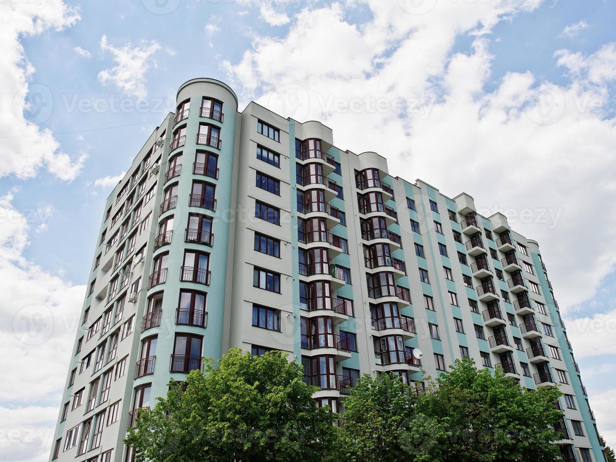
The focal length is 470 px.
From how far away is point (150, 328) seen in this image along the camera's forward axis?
102 ft

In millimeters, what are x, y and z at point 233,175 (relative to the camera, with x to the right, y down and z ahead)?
(-6316, -4659, 40295)

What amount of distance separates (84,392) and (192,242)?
1689cm

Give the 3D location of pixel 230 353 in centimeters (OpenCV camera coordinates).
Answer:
(-409, 652, 2532)

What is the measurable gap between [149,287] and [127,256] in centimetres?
930

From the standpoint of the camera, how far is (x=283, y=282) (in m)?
36.7

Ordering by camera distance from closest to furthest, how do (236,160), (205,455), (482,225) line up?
(205,455) → (236,160) → (482,225)

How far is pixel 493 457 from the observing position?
28102 mm

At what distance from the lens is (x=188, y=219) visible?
35351mm

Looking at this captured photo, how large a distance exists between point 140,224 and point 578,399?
53.4 m

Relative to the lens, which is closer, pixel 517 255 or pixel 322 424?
pixel 322 424

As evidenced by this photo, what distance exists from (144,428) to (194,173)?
66.3ft

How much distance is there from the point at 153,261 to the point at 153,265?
13.1 inches

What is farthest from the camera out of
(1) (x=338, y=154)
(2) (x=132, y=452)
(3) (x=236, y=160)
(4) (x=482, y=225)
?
(4) (x=482, y=225)

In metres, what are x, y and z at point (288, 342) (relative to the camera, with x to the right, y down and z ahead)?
(-1.40, 8.03, 34.30)

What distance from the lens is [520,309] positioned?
189 ft

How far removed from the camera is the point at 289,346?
34.2m

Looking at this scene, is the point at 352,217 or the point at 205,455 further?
the point at 352,217

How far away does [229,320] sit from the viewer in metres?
33.4

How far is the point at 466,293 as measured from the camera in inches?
2053

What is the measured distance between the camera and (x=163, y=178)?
131 feet

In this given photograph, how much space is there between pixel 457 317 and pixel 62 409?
39101 mm
